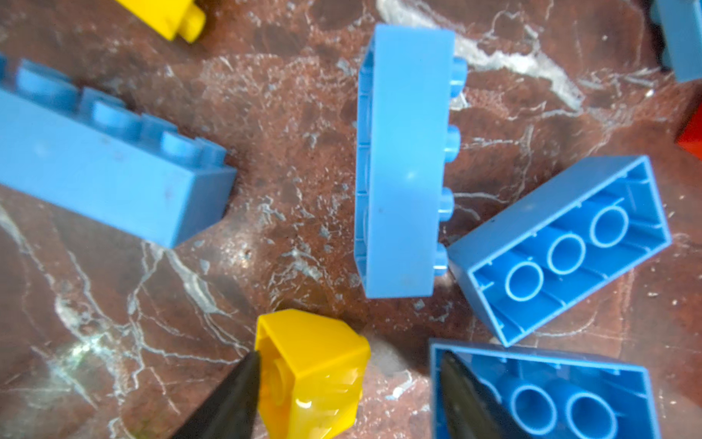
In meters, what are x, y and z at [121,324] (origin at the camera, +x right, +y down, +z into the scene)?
(-0.089, 0.038, 0.098)

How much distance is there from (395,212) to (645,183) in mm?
83

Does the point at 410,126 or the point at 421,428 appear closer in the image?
the point at 410,126

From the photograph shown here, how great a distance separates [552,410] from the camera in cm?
7.8

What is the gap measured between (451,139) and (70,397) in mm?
168

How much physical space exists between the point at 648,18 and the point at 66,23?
19.6cm

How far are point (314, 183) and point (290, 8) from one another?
0.174ft

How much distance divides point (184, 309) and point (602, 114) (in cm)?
17.7

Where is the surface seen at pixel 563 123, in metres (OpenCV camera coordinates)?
(0.081, -0.034, 0.099)

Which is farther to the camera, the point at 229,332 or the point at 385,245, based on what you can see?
the point at 229,332

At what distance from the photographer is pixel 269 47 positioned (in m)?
0.084

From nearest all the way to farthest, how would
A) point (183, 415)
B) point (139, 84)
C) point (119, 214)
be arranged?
1. point (119, 214)
2. point (139, 84)
3. point (183, 415)

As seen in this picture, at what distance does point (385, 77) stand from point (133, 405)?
150 millimetres

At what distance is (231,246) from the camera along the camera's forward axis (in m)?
0.096

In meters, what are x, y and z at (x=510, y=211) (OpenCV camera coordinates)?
(0.058, -0.003, 0.094)

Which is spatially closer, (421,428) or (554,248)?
(554,248)

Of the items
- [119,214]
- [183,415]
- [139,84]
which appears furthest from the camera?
[183,415]

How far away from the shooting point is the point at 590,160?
0.093 meters

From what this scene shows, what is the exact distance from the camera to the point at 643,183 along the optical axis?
82 mm

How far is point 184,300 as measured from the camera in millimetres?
98

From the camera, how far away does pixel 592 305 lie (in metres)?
0.117

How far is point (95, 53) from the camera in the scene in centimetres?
8.0

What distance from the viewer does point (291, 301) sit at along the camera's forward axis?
0.103 m
